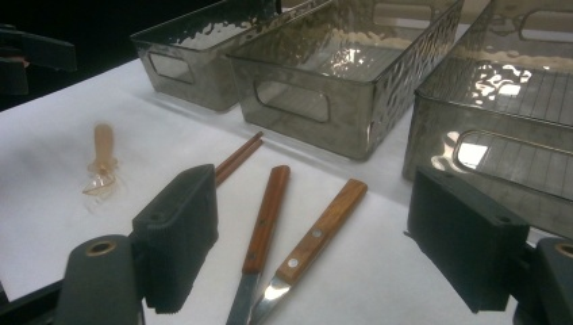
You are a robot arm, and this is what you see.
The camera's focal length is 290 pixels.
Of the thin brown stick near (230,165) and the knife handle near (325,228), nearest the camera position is the knife handle.
